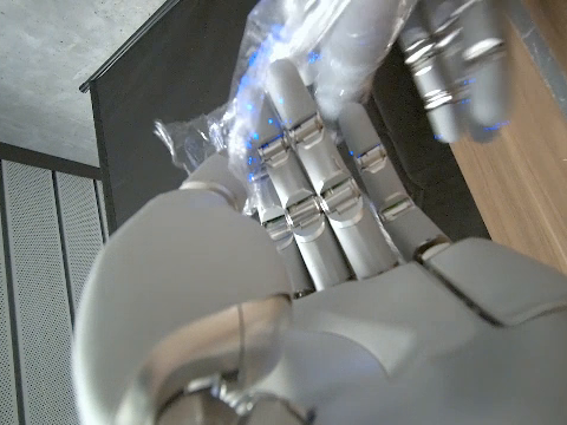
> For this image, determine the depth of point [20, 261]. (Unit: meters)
~1.13 meters.
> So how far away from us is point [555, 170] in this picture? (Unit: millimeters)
~220 millimeters.
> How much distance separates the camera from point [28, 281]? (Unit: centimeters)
~113 centimeters.
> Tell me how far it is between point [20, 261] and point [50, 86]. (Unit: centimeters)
~66 centimeters.
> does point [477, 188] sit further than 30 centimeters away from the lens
Yes.
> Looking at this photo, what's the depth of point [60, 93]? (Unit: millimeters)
~1118 millimeters.
